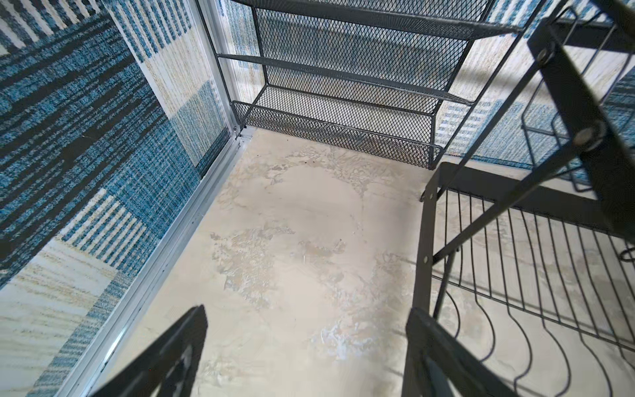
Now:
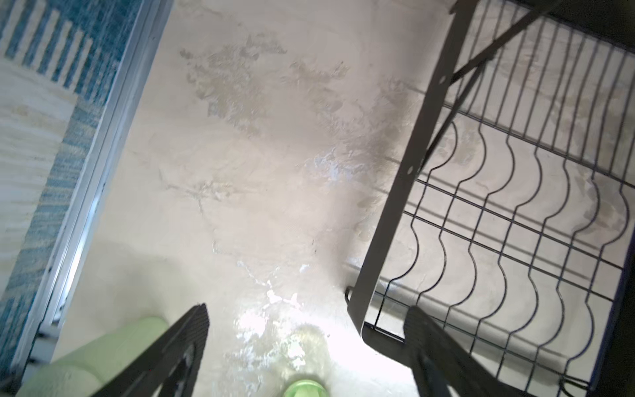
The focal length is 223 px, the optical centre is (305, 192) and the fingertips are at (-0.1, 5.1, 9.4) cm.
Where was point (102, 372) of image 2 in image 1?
out of view
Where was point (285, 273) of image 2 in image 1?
out of view
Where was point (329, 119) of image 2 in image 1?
[333, 290]
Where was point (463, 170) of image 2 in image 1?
[478, 345]
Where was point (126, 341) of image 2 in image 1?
out of view
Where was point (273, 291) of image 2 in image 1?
out of view
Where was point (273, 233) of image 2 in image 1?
out of view
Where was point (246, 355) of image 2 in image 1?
out of view
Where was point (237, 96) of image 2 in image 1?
[251, 269]
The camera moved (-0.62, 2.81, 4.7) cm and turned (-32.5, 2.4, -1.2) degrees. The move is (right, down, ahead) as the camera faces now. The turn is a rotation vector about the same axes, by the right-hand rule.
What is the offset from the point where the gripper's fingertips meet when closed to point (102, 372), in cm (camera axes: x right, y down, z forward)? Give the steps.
Same point in image 1: out of view, so can't triangulate
Estimated depth ≈ 16.9 cm
Right of the camera ≈ -15.4 cm
Down from the camera ≈ 12.9 cm
Offset = (right, down, depth) - fingertips = (-15.4, 12.9, 16.9) - (-0.1, 5.1, 9.4) = (-15.3, 7.8, 7.5) cm
Between the fingers? no
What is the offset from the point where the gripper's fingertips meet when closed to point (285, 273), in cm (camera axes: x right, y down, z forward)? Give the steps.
Same point in image 1: out of view, so can't triangulate
Estimated depth ≈ 26.7 cm
Right of the camera ≈ -2.4 cm
Down from the camera ≈ 9.1 cm
Offset = (right, down, depth) - fingertips = (-2.4, 9.1, 26.7) - (-0.1, 5.1, 9.4) = (-2.3, 4.0, 17.3) cm
Between the fingers? no
